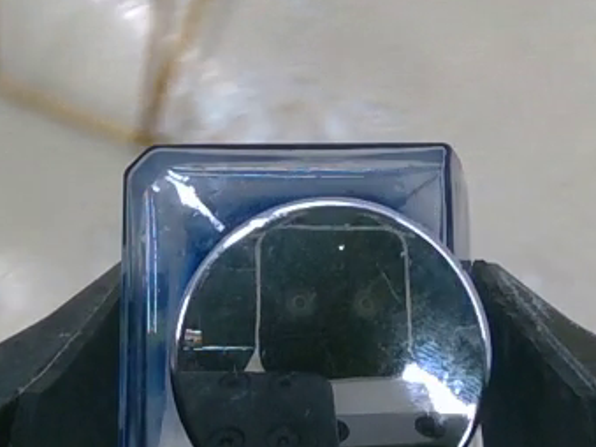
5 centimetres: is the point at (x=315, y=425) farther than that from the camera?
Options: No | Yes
Yes
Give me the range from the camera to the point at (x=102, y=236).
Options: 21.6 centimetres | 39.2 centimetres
39.2 centimetres
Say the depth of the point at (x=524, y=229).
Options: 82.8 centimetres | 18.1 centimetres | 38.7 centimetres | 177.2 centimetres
38.7 centimetres
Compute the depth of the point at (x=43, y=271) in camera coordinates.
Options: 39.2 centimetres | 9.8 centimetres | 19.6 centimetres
39.2 centimetres
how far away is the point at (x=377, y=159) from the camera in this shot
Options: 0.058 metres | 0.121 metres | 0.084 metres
0.121 metres
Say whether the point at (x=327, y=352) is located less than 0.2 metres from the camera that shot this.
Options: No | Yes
Yes
